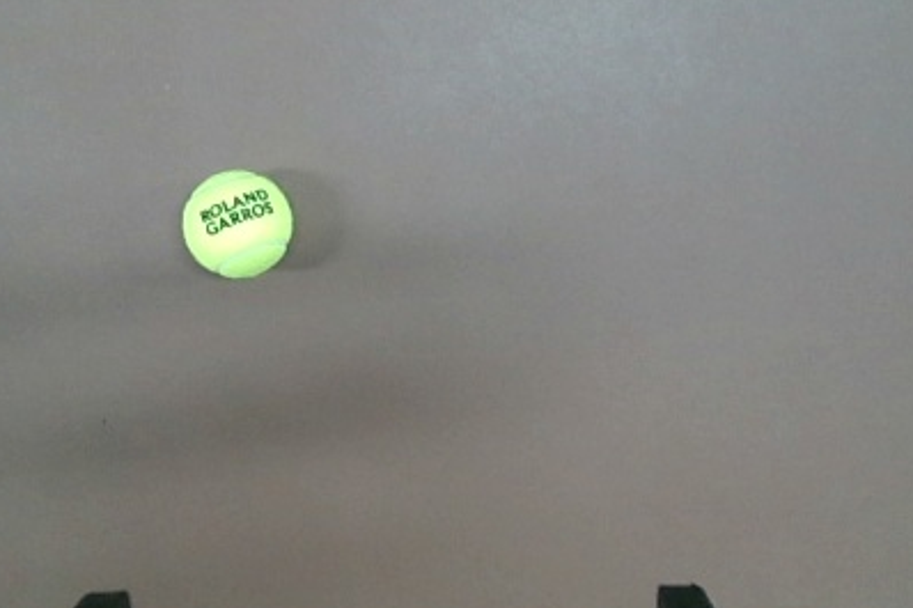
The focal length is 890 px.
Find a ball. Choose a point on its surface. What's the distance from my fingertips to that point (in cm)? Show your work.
Where the fingertips would meet: at (396, 602), depth ≈ 16.4 cm
Ball: at (237, 212), depth ≈ 53.7 cm
Ahead = object depth - fingertip depth = 53.7 - 16.4 = 37.3 cm
Right of the fingertips ≈ -12.1 cm
Down from the fingertips ≈ -10.0 cm
Total distance = √(ahead² + right² + down²) = √(37.3² + (-12.1)² + (-10.0)²) = 40.5 cm
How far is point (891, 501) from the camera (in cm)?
63.6
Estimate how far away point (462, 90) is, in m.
0.584
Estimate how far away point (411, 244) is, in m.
0.601
